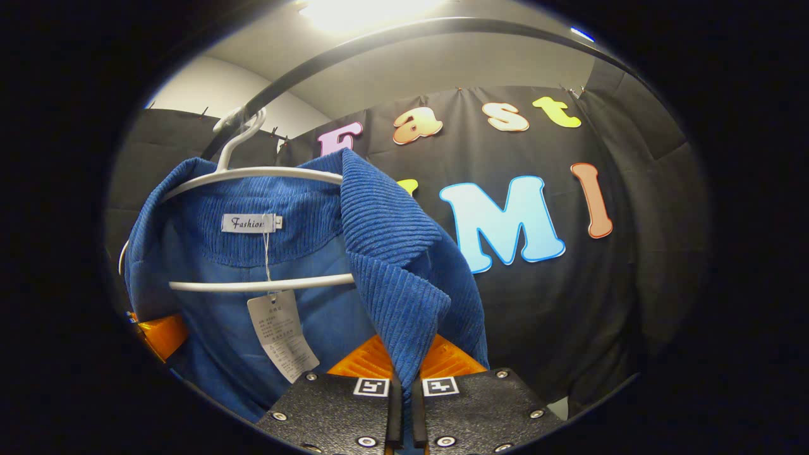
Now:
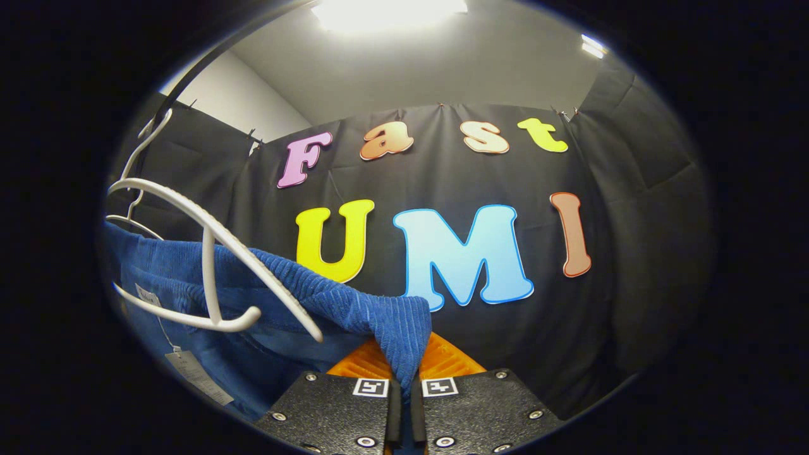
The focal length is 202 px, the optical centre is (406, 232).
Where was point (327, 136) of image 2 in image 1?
[357, 126]
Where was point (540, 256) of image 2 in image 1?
[568, 219]
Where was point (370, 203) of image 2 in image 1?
[414, 182]
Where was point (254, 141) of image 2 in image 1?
[279, 139]
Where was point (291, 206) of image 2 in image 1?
hidden
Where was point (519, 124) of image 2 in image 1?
[534, 103]
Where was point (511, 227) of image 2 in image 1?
[541, 194]
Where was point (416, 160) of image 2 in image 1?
[448, 141]
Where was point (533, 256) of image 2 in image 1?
[562, 219]
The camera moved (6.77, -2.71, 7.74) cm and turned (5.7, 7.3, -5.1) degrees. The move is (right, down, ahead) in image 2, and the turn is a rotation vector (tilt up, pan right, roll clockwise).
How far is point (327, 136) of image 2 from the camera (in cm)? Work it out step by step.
Match in image 1: (357, 126)
Lens distortion: too large to triangulate
Depth by eye ≈ 81.9 cm
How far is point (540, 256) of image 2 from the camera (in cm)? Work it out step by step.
Match in image 1: (568, 219)
Lens distortion: too large to triangulate
Depth by eye ≈ 45.1 cm
